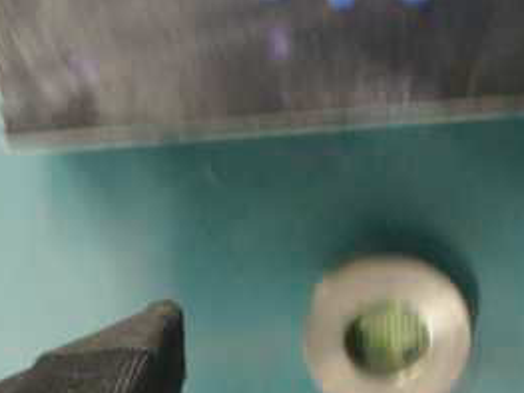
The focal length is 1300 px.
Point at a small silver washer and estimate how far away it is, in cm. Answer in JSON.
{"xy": [389, 338], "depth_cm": 18.4}
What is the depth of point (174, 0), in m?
0.148
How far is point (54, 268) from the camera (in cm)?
18.2
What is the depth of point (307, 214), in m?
0.179
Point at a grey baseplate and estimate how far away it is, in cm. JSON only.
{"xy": [222, 66], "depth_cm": 15.1}
